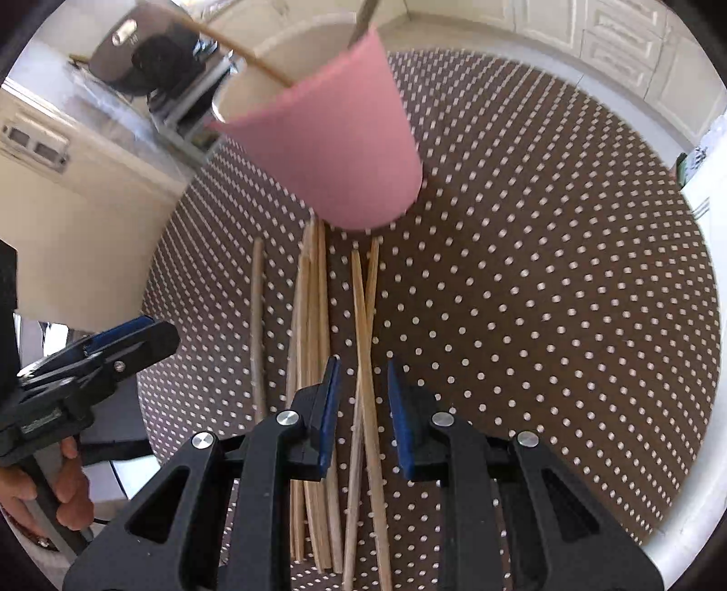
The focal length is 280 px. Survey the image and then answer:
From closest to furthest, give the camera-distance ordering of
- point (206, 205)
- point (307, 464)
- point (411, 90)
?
1. point (307, 464)
2. point (411, 90)
3. point (206, 205)

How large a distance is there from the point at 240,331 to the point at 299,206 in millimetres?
98

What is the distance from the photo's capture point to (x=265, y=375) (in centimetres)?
17.1

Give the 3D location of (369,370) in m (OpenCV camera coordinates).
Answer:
(0.004, 0.039, 0.146)

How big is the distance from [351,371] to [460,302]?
0.070 meters

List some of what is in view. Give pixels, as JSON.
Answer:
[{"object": "cup", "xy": [336, 150]}, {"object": "black appliance", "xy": [150, 59]}]

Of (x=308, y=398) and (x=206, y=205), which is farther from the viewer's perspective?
(x=206, y=205)

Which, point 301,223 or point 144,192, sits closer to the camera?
point 301,223

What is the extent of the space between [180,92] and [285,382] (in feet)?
2.687

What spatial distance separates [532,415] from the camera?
0.368 ft

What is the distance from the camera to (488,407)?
0.398 feet

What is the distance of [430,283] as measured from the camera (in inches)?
5.74

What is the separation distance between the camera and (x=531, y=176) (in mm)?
136

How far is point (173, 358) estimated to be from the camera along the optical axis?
0.211 meters

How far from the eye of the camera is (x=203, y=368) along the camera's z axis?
19.4cm

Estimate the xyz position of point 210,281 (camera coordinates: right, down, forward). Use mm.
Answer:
(-126, -13, 208)

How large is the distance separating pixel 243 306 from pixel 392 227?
0.116 metres

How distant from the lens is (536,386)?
115 mm
